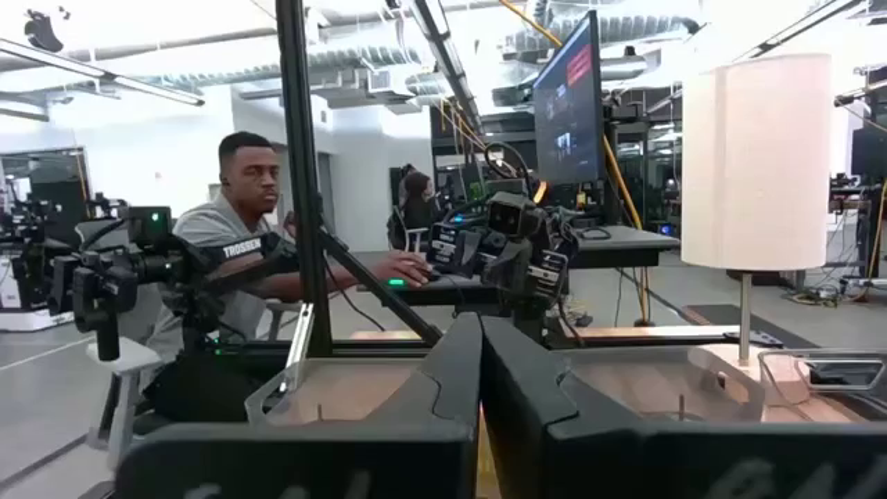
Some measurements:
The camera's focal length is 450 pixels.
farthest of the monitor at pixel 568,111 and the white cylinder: The monitor.
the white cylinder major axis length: 0.237 meters.
